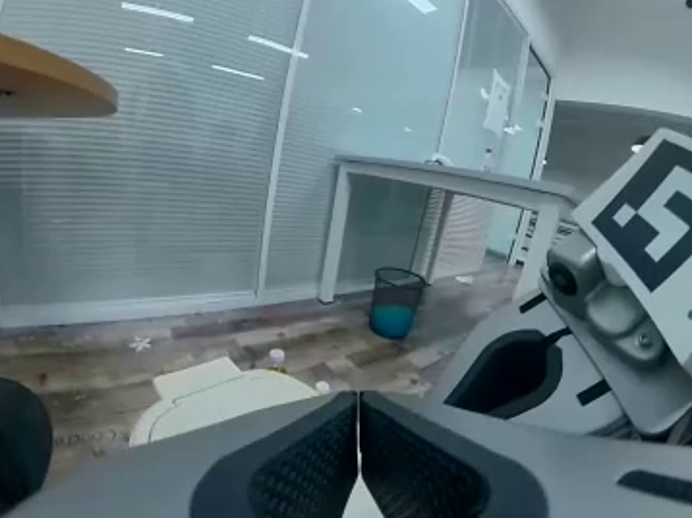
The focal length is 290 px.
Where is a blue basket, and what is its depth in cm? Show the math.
Pixel: (397, 304)
Edge pixels: (371, 300), (418, 308)
Span in pixels = √((418 − 371)² + (308 − 300)²) = 48 px
Actual span ≈ 21.7 cm
Distance = focal length × actual span ÷ span in pixels = 290 × 21.7 ÷ 48 = 131.1 cm
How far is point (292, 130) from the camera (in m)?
1.169
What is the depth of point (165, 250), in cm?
100.6
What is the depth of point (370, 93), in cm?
134.2
